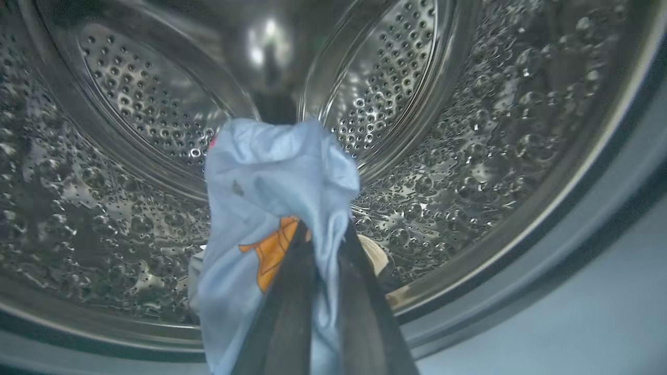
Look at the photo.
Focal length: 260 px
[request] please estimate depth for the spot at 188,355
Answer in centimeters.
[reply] About 18.0 centimeters.
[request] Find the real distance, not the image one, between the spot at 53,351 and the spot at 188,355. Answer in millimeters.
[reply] About 77 millimeters.
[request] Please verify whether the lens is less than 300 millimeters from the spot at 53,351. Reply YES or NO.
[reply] YES.
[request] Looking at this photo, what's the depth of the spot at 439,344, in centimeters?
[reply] About 15.6 centimeters.
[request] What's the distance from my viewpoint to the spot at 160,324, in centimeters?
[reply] About 18.0 centimeters.
